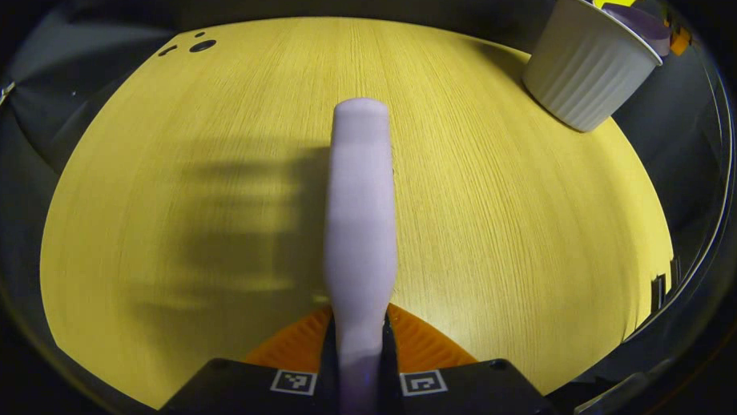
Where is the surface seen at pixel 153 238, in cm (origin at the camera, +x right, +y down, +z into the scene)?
(-18.4, 3.4, 16.2)

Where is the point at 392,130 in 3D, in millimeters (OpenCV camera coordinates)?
(25, -89, 252)

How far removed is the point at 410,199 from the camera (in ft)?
0.717

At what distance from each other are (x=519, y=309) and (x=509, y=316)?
0.014 m

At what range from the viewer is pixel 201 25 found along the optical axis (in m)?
0.312

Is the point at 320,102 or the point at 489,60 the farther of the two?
the point at 489,60

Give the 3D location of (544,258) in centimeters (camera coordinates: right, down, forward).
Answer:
(17.8, 6.2, 21.2)

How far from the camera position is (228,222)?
7.20 inches

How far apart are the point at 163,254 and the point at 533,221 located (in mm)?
351

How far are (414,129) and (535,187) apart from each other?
16.1 cm

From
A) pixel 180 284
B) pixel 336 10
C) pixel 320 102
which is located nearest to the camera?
pixel 180 284

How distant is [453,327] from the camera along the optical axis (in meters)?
0.174

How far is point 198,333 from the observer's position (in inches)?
5.47

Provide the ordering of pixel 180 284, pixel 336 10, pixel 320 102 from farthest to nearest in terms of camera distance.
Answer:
pixel 336 10
pixel 320 102
pixel 180 284

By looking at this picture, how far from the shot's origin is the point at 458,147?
0.843 feet

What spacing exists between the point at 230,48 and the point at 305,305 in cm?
43.1

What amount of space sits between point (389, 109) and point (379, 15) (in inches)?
12.77

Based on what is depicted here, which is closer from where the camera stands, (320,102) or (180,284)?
(180,284)

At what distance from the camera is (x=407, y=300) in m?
0.180

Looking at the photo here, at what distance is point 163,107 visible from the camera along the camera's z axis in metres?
0.224

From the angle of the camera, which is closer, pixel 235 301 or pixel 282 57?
pixel 235 301

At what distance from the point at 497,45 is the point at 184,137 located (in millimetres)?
659

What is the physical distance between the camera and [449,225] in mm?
212
